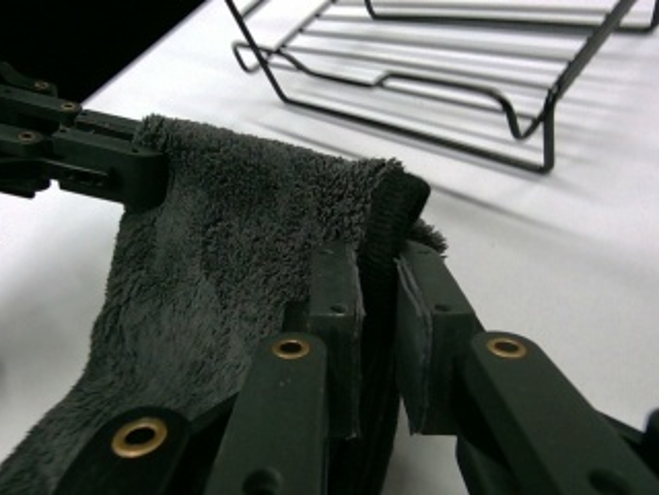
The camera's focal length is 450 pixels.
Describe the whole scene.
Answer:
A dark grey, fluffy cloth is held up by two black robot grippers, one at its upper left corner and one closer to the camera. Behind it, a black wire rack stands on a white surface. The top left corner of the view is black.
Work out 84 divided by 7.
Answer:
12
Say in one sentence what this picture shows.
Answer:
Two black grippers are holding a dark grey cloth over a white surface, with a black wire rack behind it.
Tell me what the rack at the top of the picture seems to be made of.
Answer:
Black metal wire
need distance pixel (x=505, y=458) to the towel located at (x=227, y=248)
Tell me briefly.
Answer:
That's roughly 122 mm.
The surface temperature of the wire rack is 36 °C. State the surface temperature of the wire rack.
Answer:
36 °C
